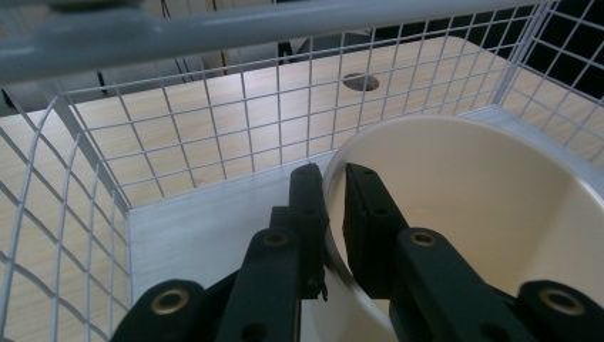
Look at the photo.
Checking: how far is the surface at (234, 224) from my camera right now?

22.7 cm.

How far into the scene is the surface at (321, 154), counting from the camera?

28.1 cm.

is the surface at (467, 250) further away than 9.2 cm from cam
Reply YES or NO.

YES.

